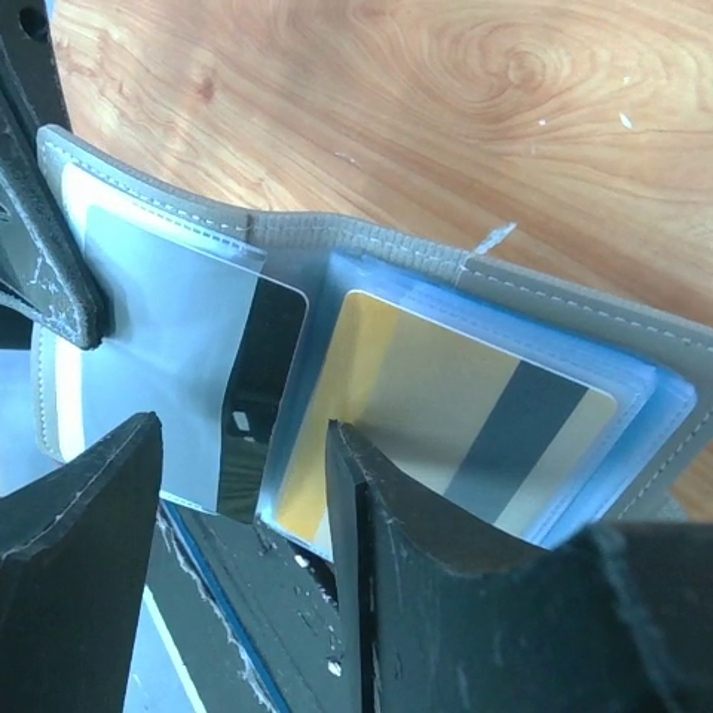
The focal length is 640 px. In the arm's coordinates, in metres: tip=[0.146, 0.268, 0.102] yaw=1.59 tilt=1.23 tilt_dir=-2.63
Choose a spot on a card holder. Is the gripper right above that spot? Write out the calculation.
Card holder: pixel (712, 367)
Going straight down, the gripper lands at: (241, 430)
Gap right in the image ≈ 0.080 m
Gap up in the image ≈ 0.011 m
Image right, in the arm's axes = (cos(yaw), sin(yaw)) = (cos(1.59), sin(1.59)) = (-0.019, 1.000)
Image up, in the arm's axes = (-sin(yaw), cos(yaw)) = (-1.000, -0.019)
Move = gap right × image right + gap up × image up = 0.080 × (-0.019, 1.000) + 0.011 × (-1.000, -0.019) = (-0.013, 0.080) m
New position = tip + move = (0.146, 0.268) + (-0.013, 0.080) = (0.133, 0.348) m
Length of the move = √((-0.013)² + 0.080²) = 0.081 m
Lined up (within 0.02 m)? 0.081 ≥ 0.02, so no
